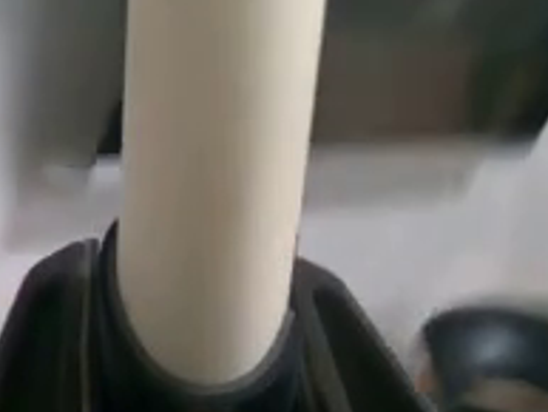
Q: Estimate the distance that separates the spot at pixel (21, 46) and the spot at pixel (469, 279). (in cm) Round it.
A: 95 cm
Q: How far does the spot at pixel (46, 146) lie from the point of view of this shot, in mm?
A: 781 mm
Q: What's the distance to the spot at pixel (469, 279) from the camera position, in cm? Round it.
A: 150 cm
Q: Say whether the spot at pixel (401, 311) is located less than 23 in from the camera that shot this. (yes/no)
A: No
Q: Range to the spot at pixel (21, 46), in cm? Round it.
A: 74 cm
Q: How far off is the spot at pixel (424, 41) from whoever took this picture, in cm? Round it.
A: 94 cm
